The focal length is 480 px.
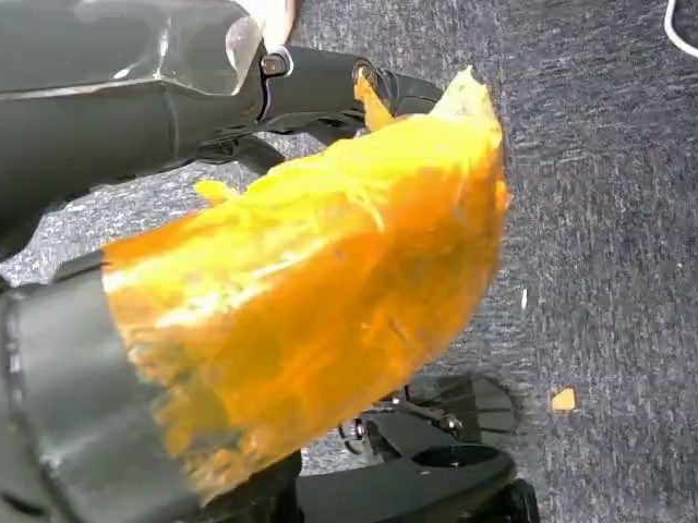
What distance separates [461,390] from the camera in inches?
23.91

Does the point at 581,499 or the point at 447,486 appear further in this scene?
the point at 581,499

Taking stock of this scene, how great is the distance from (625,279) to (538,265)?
0.09m

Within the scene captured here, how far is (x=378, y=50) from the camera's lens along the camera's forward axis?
0.74m

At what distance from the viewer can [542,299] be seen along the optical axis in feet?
1.94

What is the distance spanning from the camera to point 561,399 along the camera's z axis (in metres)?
0.57

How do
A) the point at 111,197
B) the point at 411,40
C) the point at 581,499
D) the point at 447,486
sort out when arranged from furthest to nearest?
the point at 111,197 > the point at 411,40 > the point at 581,499 > the point at 447,486

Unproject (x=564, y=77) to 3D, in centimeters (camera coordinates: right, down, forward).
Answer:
(27.2, -23.3, 61.1)

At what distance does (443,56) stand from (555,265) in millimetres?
336

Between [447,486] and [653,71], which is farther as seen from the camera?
[653,71]

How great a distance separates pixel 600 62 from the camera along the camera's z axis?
595 millimetres

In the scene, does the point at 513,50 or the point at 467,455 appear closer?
the point at 467,455

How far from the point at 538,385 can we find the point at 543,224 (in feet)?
0.65

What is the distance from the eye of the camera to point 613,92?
23.04 inches

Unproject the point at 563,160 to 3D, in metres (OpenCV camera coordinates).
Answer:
(0.266, -0.126, 0.602)

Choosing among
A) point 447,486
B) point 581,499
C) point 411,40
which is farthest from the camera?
point 411,40

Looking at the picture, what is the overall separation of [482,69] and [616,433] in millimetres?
486

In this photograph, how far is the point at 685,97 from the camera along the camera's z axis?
0.55 meters

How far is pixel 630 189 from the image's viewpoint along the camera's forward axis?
56.7 centimetres

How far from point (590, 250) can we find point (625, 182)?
88 mm

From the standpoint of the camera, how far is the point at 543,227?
0.60 metres

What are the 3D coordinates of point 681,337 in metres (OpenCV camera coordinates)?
(0.363, 0.083, 0.532)

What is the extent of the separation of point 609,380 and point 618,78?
1.178ft
